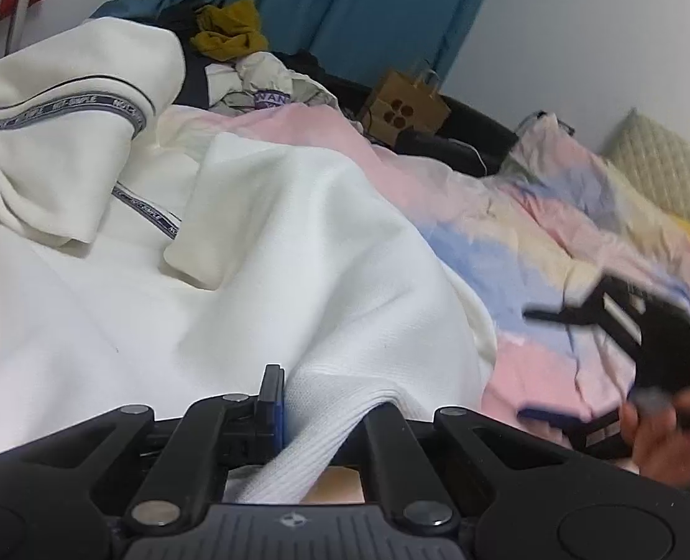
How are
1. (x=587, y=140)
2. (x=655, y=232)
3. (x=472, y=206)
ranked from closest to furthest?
1. (x=472, y=206)
2. (x=655, y=232)
3. (x=587, y=140)

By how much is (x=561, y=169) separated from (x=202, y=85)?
110.2 centimetres

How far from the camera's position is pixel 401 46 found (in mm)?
2022

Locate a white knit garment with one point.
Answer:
(139, 306)

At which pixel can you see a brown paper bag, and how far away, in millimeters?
(405,108), 1926 millimeters

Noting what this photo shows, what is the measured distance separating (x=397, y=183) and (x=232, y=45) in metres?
0.824

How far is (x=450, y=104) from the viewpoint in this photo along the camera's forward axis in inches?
76.98

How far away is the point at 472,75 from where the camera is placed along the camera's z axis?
217.6cm

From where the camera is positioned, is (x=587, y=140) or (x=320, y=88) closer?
(x=320, y=88)

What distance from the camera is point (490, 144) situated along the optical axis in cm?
187.5

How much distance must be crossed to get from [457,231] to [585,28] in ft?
5.444

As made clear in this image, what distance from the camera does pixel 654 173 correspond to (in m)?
1.373

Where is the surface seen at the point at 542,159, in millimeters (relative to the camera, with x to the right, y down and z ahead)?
(662, -388, 1411)

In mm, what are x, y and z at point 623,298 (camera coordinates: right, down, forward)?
(208, 15, 301)

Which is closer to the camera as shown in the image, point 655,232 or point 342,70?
point 655,232

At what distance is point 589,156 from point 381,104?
3.158 feet

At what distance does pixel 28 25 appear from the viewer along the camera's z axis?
113.5cm

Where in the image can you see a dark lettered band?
[31,114]

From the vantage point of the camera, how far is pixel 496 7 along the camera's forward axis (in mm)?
1995

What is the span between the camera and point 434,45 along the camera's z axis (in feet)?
6.952
